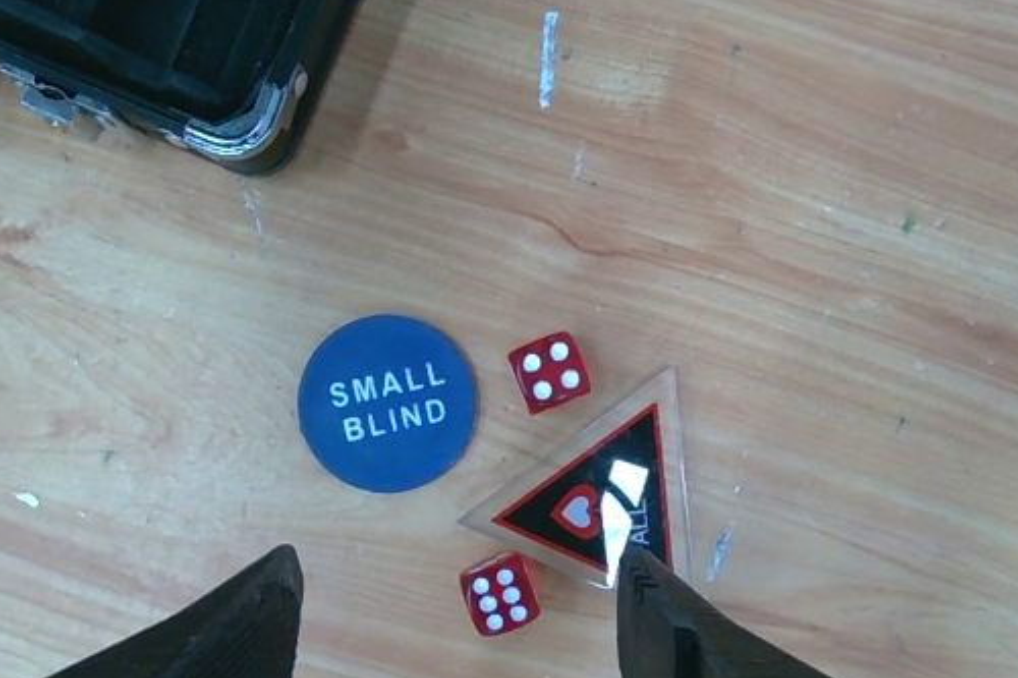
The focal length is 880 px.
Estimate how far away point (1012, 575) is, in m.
0.240
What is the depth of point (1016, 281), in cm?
23.7
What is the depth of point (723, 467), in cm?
24.0
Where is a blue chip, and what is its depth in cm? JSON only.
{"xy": [387, 379], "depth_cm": 23.6}
